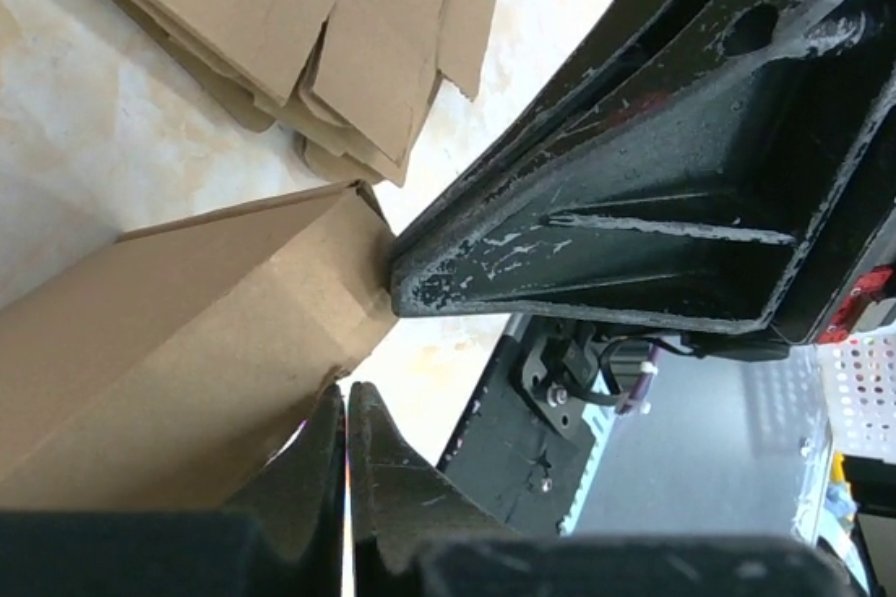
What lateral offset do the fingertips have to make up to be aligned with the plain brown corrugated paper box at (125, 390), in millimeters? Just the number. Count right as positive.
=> -39
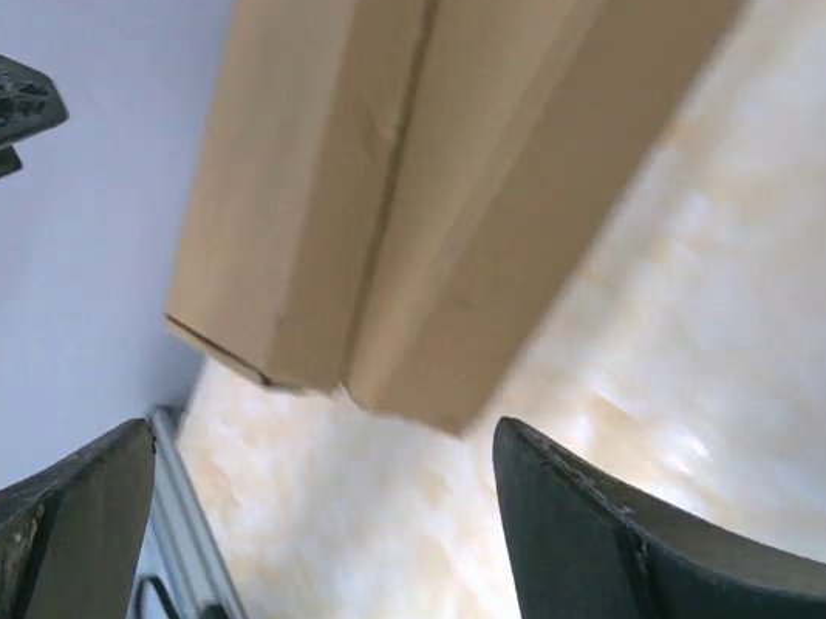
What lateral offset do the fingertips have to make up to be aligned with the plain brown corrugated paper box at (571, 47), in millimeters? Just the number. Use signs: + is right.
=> 72
